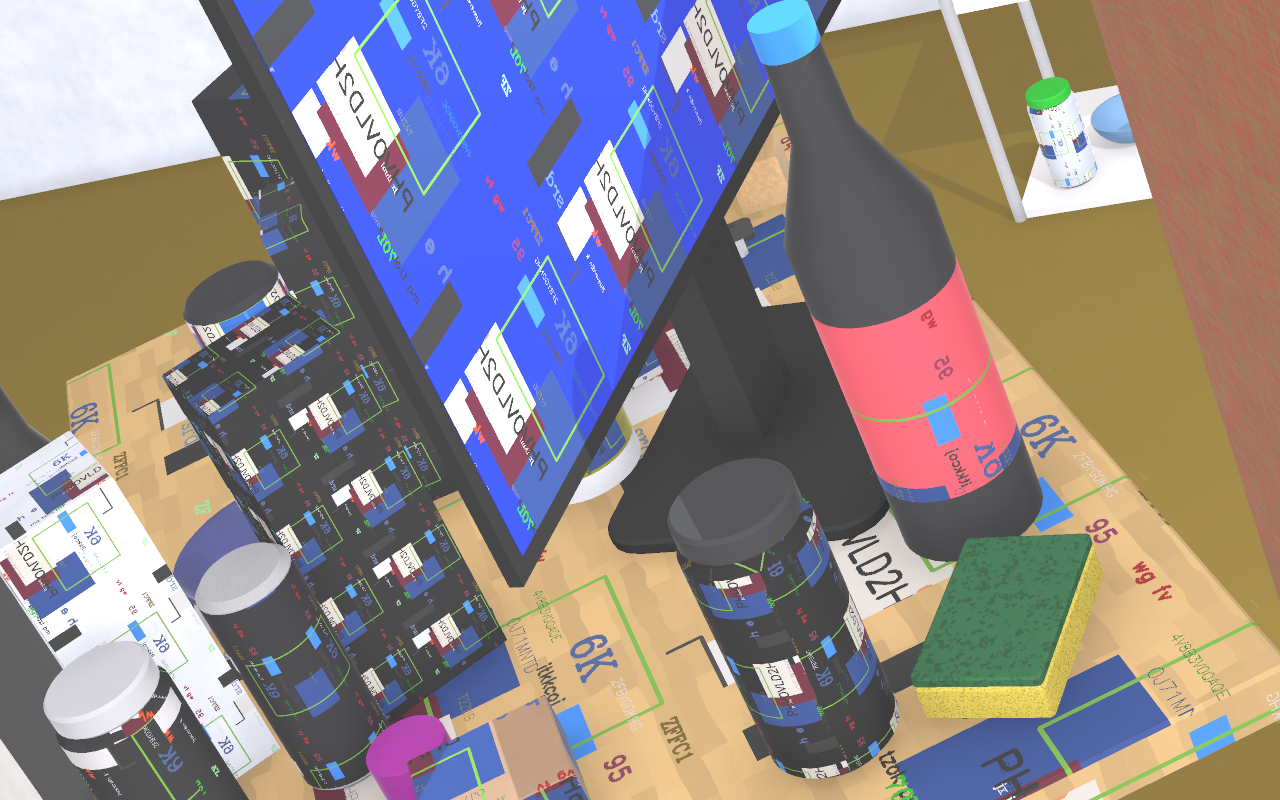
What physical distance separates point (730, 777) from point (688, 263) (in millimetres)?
282

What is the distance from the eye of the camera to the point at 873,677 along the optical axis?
1.142 m

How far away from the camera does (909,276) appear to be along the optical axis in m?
1.163

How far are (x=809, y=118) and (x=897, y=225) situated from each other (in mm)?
66

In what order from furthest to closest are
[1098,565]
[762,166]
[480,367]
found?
[762,166], [1098,565], [480,367]

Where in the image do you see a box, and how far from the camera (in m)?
(337, 498), 1.264 m

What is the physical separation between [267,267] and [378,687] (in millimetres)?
348

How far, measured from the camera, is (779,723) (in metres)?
1.136

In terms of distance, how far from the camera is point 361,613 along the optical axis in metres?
1.292

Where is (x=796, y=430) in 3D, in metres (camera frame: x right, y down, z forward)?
(0.088, 0.017, 1.385)

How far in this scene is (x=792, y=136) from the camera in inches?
45.30

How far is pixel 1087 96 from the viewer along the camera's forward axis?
11.269 ft

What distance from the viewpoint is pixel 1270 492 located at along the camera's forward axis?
2.067 metres

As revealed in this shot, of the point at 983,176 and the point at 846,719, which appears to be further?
the point at 983,176

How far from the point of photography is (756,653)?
1.111 meters

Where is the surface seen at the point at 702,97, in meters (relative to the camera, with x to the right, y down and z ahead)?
(0.034, -0.164, 1.337)

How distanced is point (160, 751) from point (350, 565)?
137 mm

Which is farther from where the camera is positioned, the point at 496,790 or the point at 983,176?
the point at 983,176

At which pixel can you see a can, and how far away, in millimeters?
(292,663), 1244 millimeters
